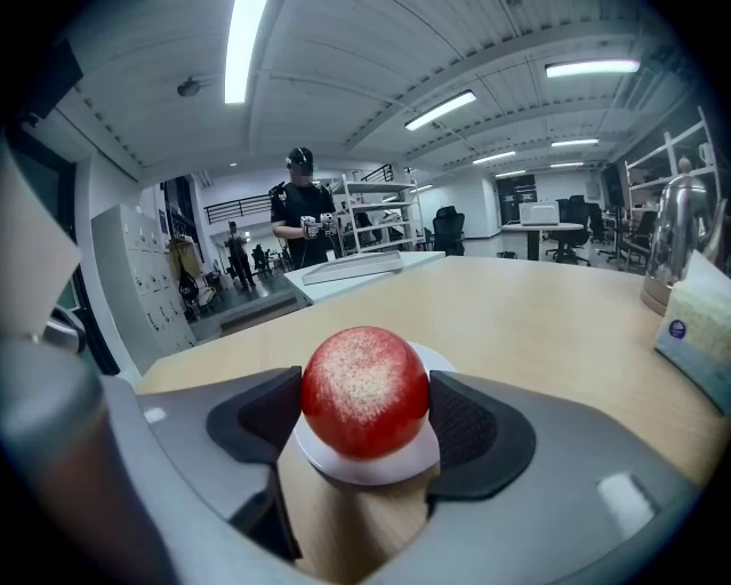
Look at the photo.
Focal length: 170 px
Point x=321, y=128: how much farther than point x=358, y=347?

2.16 m

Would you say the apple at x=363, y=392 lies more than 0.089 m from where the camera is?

nope

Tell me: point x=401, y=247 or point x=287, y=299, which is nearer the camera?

point x=287, y=299

